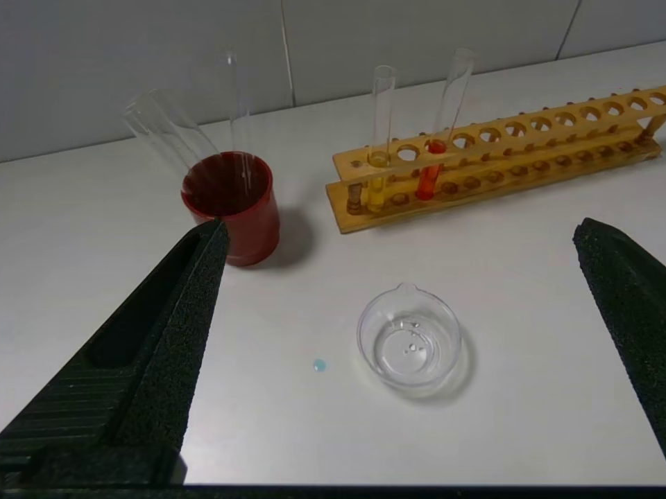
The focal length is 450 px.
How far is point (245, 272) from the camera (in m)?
0.455
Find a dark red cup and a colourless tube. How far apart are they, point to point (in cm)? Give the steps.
Dark red cup: at (217, 198), depth ≈ 44.1 cm
Colourless tube: at (380, 160), depth ≈ 43.4 cm
Offset in the image plane ≈ 16.4 cm
Depth offset = 44.1 - 43.4 = 0.7 cm
Total distance = √(offset in the image plane² + depth offset²) = √(16.4² + 0.7²) = 16.4 cm
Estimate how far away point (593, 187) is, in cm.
52.5
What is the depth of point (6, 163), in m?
0.533
